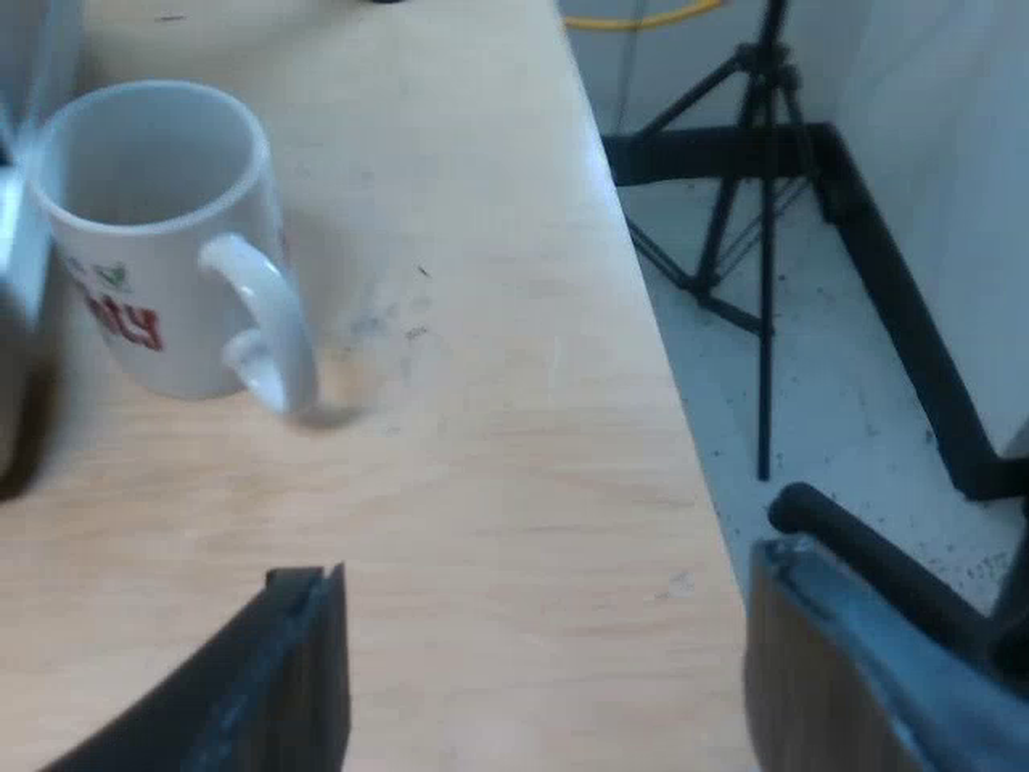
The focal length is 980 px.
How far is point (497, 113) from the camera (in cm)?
52.9
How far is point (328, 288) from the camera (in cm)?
44.8
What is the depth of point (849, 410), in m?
1.354
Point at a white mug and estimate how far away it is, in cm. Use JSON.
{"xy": [151, 227], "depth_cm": 33.3}
